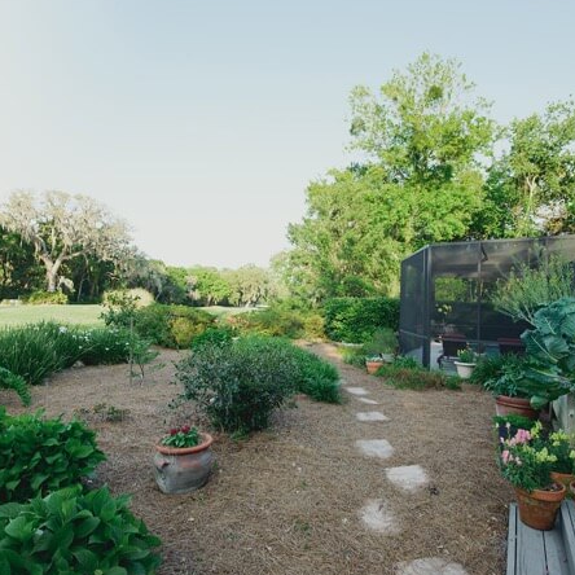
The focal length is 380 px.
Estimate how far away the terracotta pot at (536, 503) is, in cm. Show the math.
Edges: (514, 491), (565, 491)
Real span ≈ 31.7 cm
Apparent span = 565 - 514 = 51 px
Depth = focal length * real span / apparent span = 380 * 31.7 / 51 = 236.2 cm
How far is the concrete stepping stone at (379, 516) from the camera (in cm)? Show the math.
Edges: (359, 517), (396, 517)
Real span ≈ 25.3 cm
Apparent span = 396 - 359 = 37 px
Depth = focal length * real span / apparent span = 380 * 25.3 / 37 = 259.8 cm
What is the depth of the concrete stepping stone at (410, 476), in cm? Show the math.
Edges: (387, 479), (428, 475)
Real span ≈ 34.7 cm
Apparent span = sqrt((428 - 387)^2 + (479 - 475)^2) = 41 px
Depth = focal length * real span / apparent span = 380 * 34.7 / 41 = 321.6 cm
